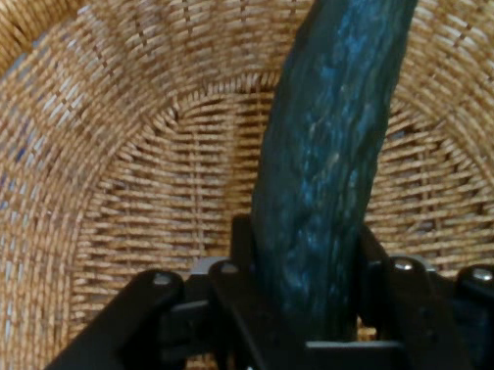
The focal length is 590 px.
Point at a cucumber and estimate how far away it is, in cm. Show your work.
Position in the image: (333, 137)
Edge pixels: (272, 104), (386, 127)
Size in pixels = √((386 - 272)² + (127 - 104)²) = 116 px
Physical size ≈ 3.0 cm
Distance = focal length · physical size / size in pixels = 590 · 3.0 / 116 = 15.3 cm
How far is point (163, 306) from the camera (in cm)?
12.6
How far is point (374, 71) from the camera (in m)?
0.149
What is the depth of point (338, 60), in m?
0.149
